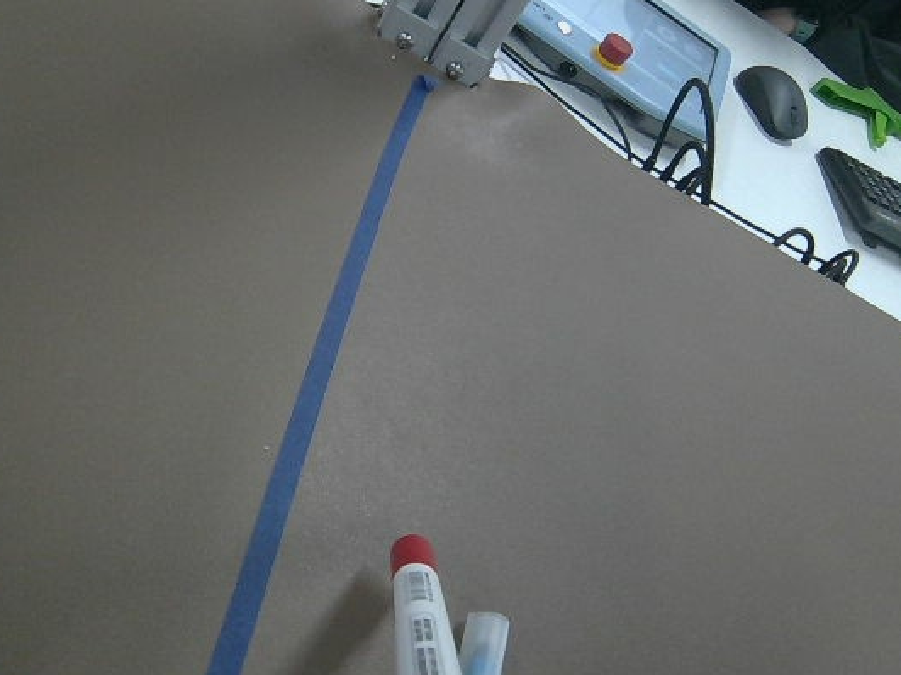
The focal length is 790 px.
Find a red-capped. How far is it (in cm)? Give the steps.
Position in the image: (411, 550)
Edge pixels: (390, 556), (432, 550)
Size in pixels = √((432 − 390)² + (556 − 550)²) = 42 px
Actual size ≈ 1.4 cm
Depth = focal length × actual size ÷ size in pixels = 790 × 1.4 ÷ 42 = 26.3 cm
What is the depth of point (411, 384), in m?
0.331
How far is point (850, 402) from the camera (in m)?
0.471
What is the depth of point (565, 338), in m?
0.390
